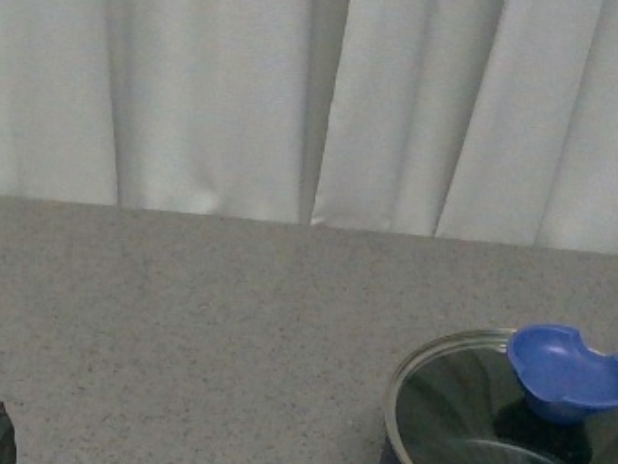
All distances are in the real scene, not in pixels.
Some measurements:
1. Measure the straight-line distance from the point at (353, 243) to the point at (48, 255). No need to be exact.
~289 millimetres
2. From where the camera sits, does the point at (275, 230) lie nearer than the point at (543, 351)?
no
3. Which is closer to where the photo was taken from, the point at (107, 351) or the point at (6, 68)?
the point at (107, 351)
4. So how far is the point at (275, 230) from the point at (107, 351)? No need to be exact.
~244 millimetres
